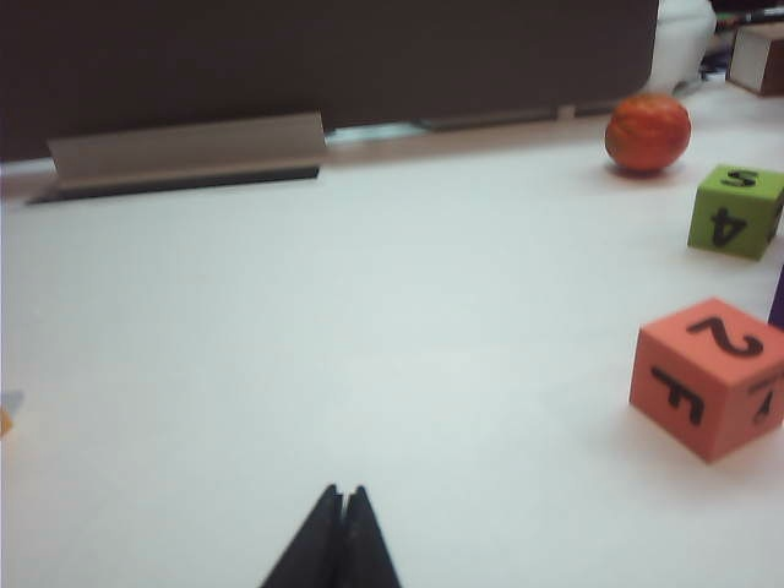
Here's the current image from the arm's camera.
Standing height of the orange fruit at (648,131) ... 0.069 metres
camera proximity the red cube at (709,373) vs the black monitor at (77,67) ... the red cube
